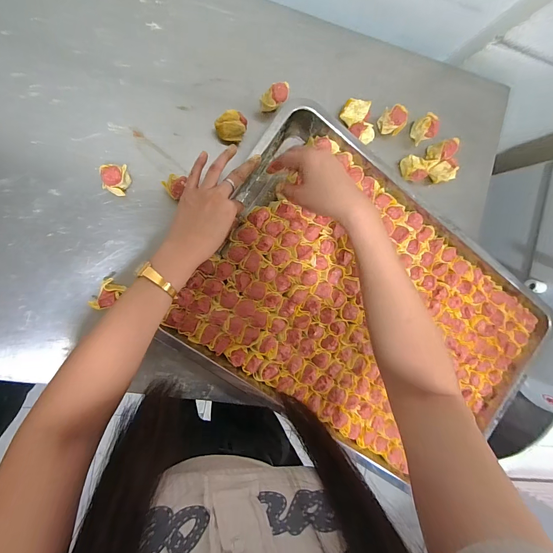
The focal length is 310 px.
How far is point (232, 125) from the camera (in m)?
0.439
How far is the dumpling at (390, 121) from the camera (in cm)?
49.9
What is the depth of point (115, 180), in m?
0.410
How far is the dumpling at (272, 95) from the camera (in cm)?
46.3
